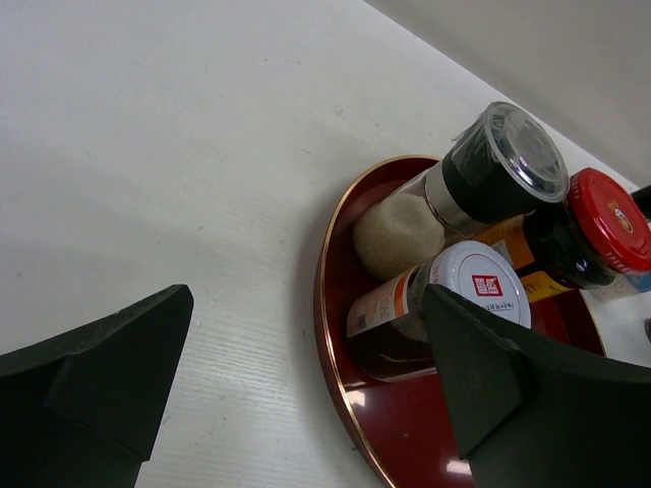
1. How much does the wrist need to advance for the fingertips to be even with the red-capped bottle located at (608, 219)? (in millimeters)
It's 64 millimeters.
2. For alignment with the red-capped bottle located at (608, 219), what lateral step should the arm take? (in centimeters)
It's 16.1 centimeters right.
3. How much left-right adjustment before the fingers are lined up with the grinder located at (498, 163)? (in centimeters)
About 9.3 centimeters right.
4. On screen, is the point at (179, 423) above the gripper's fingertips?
No.
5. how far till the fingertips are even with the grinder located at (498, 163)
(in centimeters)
Roughly 7.3 centimeters ahead of the tips.
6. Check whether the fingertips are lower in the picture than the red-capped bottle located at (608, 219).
Yes.
